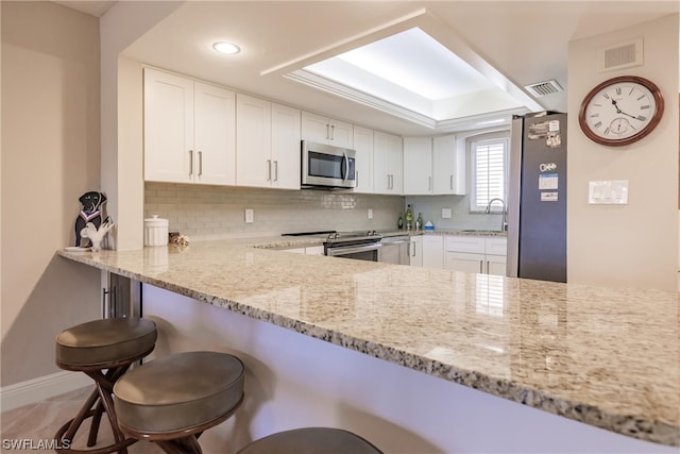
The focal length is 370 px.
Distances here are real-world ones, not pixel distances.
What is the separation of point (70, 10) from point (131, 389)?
8.57ft

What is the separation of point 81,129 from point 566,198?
3.14 m

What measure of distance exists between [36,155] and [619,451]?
9.90ft

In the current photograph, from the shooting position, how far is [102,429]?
6.57 ft

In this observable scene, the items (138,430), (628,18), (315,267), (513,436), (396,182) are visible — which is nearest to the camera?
(513,436)

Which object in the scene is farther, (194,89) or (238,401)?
(194,89)

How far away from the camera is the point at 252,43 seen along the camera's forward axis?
2.15 m

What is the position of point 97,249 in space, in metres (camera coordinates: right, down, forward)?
(-1.52, 0.14, 2.30)

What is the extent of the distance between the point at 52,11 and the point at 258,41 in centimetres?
142

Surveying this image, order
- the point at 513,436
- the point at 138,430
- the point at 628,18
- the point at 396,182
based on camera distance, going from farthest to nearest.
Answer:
the point at 396,182 → the point at 628,18 → the point at 138,430 → the point at 513,436

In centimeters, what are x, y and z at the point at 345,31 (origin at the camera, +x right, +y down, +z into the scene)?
(3, -108, 202)

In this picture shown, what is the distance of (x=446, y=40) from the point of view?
7.00 feet

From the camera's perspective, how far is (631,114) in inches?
75.9

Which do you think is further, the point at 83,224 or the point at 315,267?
the point at 83,224

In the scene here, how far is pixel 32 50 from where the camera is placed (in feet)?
7.50

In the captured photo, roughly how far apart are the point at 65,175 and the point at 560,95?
3.82 m

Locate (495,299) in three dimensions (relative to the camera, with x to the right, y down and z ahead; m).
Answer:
(0.43, 0.20, 1.00)

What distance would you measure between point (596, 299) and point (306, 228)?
3.19 meters

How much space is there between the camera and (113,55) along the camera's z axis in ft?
7.81

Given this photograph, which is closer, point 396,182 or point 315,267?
point 315,267

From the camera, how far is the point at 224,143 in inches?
114

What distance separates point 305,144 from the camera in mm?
3473

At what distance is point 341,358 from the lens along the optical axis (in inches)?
42.1
